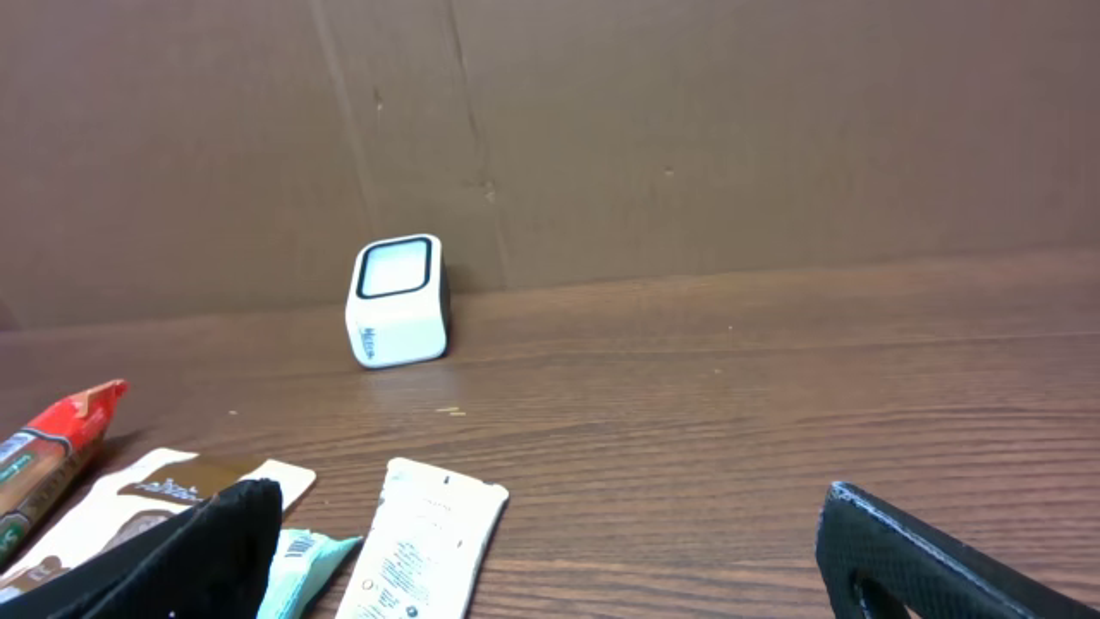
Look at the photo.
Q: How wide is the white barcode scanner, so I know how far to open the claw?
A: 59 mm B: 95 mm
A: B
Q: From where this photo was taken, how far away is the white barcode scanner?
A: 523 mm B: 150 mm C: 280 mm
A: A
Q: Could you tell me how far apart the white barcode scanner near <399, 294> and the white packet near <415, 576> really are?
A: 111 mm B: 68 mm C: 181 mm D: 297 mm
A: D
